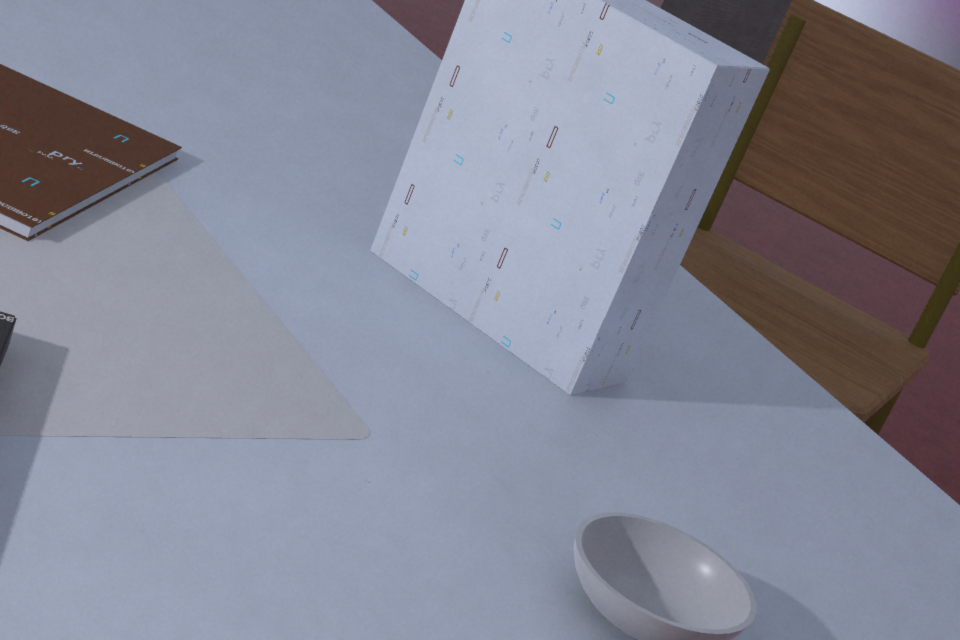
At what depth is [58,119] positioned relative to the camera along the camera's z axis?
103.1cm

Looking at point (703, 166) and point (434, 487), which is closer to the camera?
point (434, 487)

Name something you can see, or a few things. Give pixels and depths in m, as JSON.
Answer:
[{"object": "bowl", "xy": [660, 580], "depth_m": 0.802}]

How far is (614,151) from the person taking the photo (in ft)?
3.066

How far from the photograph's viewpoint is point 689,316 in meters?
1.163

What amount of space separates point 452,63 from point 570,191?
11.4 centimetres

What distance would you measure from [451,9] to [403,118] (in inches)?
163.07

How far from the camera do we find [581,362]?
96.2 cm

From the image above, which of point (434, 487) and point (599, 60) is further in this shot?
point (599, 60)

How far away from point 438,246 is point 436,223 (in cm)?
1.4

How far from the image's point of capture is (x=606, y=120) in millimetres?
936

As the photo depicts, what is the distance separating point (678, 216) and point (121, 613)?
43.5cm

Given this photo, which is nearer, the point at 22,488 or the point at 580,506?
the point at 22,488

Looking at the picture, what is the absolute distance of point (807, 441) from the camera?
1041 mm

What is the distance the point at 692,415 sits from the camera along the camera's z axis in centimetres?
101.0

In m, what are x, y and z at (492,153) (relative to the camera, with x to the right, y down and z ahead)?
(0.007, -0.098, 0.987)

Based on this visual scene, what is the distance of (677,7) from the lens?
130.72 inches

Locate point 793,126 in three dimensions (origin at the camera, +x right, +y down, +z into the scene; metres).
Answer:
(0.479, -0.295, 2.549)
